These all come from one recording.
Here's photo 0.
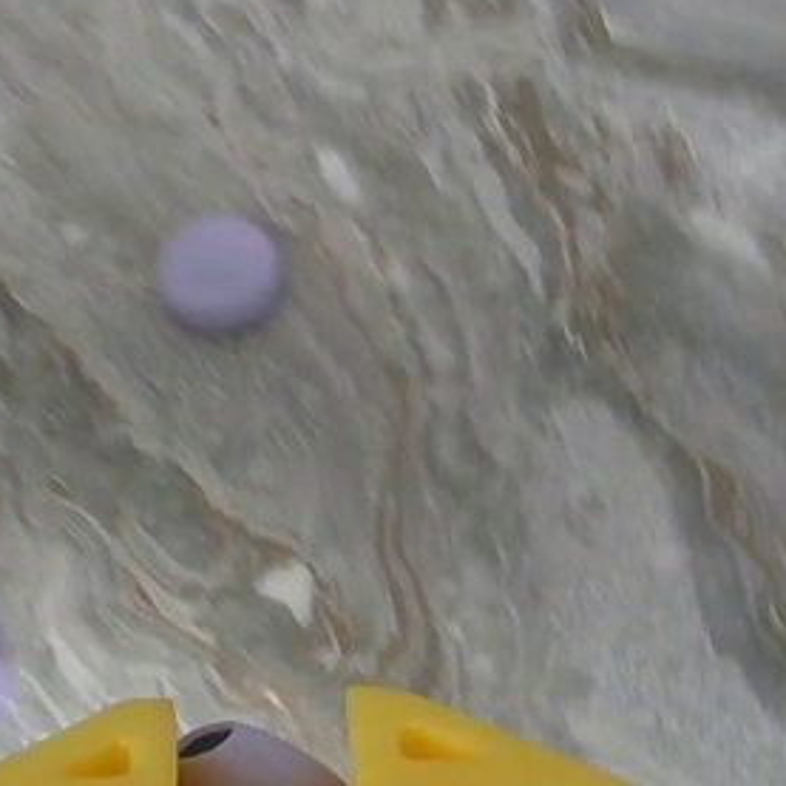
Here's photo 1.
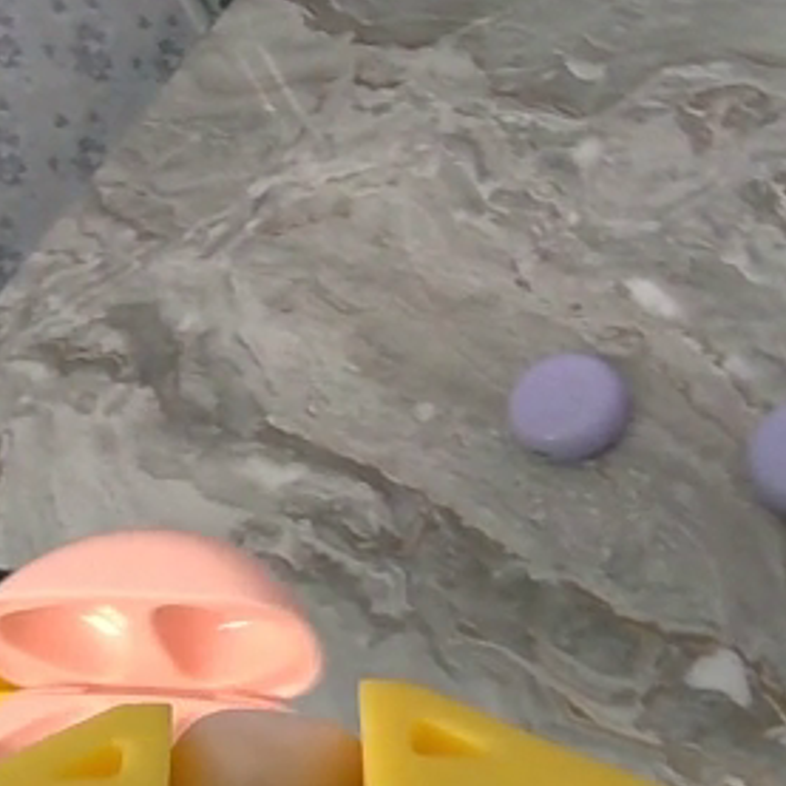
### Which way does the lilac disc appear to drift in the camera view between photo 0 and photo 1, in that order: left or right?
Right.

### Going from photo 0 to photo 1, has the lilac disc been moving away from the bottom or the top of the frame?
The top.

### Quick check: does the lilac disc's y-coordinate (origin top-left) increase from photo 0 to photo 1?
Yes.

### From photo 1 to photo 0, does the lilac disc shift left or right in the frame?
Left.

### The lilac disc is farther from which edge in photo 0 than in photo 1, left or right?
Right.

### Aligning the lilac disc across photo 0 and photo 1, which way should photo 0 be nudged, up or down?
Down.

